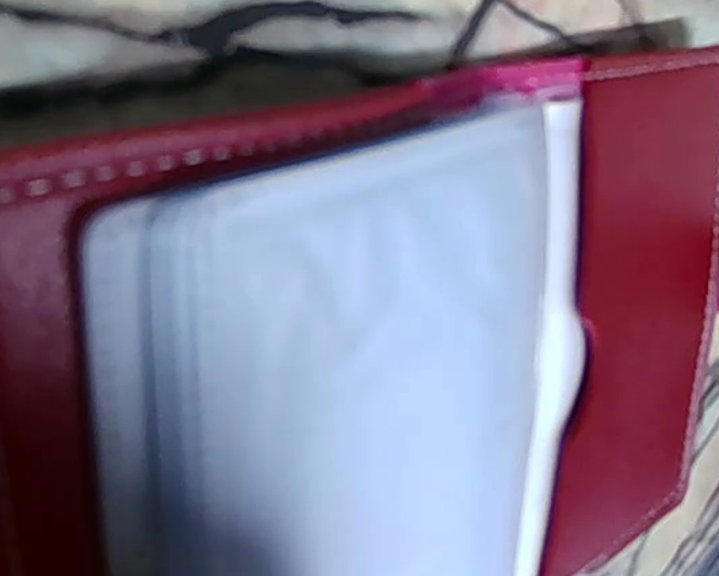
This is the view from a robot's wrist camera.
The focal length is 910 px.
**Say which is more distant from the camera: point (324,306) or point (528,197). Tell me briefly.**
Point (528,197) is the farther one.

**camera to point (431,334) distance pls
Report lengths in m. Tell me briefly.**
I'd say 0.106 meters.

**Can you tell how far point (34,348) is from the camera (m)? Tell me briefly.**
It's roughly 0.072 meters from the lens.

